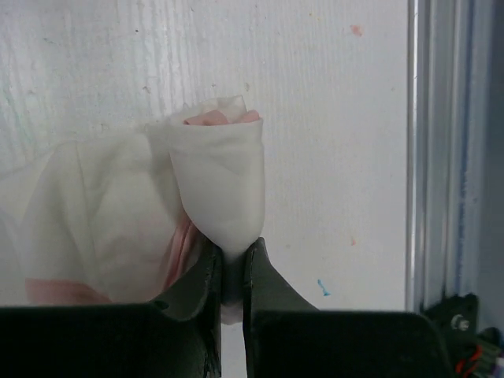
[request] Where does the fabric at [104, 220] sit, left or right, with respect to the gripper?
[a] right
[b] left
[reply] b
